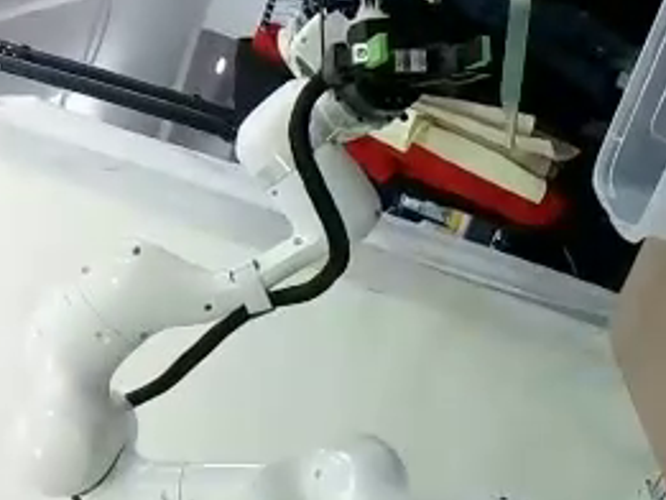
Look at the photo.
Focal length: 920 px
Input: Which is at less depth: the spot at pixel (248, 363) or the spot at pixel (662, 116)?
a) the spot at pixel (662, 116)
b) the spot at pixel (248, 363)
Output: a
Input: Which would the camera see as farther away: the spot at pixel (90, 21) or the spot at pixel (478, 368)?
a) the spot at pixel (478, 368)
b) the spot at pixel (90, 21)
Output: b
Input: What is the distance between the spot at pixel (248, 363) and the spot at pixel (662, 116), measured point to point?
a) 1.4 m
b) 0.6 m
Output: a
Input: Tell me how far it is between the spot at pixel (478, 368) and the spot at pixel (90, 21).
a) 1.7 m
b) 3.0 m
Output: b
